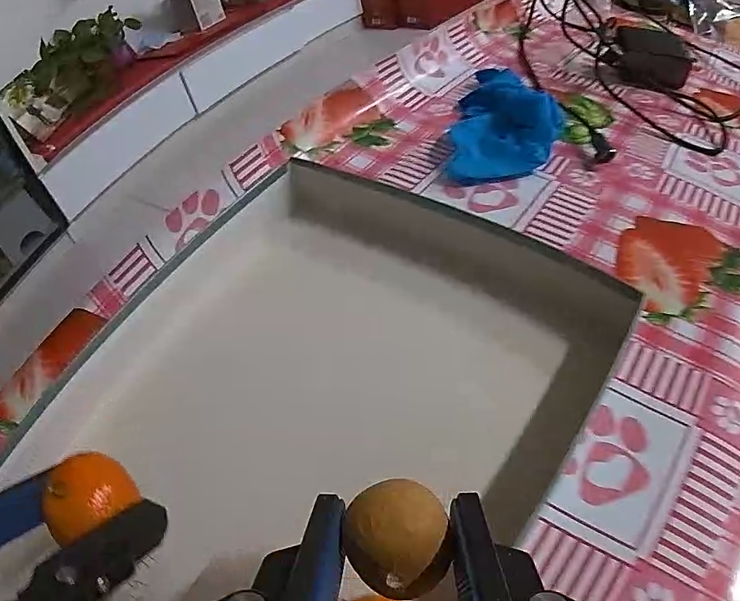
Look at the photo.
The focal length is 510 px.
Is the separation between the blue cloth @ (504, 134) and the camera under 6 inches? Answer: No.
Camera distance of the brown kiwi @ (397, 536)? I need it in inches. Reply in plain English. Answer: The brown kiwi @ (397, 536) lies at roughly 3.8 inches from the camera.
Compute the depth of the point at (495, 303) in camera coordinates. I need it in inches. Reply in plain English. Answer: The point at (495, 303) is at a depth of 9.3 inches.
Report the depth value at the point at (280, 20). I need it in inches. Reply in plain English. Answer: From the lens, the point at (280, 20) is about 65.1 inches away.
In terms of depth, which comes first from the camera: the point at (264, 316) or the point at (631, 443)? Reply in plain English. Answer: Between the point at (264, 316) and the point at (631, 443), the lens is nearest to the point at (631, 443).
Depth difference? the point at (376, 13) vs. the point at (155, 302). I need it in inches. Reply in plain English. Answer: The distance from the camera to the point at (376, 13) exceeds that to the point at (155, 302) by 67.5 inches.
